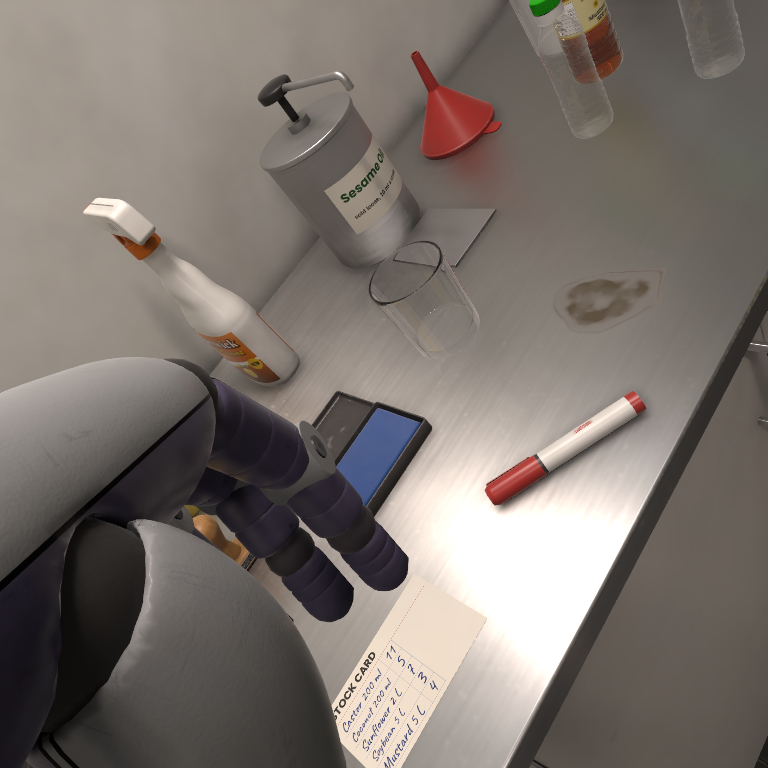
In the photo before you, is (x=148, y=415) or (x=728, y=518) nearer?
(x=148, y=415)

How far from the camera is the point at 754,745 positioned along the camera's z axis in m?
0.91

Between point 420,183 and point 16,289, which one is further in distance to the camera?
point 420,183

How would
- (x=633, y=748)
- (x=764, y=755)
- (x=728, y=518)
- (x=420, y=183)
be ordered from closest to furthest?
(x=633, y=748) < (x=728, y=518) < (x=420, y=183) < (x=764, y=755)

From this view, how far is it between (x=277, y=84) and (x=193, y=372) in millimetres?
674

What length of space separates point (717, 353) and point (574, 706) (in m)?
0.30

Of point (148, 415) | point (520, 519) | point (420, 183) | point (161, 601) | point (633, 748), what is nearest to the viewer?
point (161, 601)

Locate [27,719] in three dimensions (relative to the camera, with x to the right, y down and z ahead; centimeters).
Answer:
(-3.4, 3.2, 6.2)

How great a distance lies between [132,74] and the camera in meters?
0.76

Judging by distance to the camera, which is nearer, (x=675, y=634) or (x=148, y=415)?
(x=148, y=415)

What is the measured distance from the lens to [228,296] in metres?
0.72

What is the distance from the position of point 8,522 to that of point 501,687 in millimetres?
421

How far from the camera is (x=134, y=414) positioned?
9.9 centimetres

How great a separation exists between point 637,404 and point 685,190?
25.2 centimetres

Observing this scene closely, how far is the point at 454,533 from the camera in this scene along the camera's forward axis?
20.48 inches

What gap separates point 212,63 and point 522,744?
80.5 centimetres

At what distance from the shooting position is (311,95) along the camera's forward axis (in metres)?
0.92

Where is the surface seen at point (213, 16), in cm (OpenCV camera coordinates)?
(-21.0, -45.3, 80.6)

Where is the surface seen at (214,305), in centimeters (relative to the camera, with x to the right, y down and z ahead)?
(-18.3, -8.5, 70.6)

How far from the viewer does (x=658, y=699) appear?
2.112 feet

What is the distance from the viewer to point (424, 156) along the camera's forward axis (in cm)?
93.4

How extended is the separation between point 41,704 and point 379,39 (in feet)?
3.46

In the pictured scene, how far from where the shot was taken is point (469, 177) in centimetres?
83.7
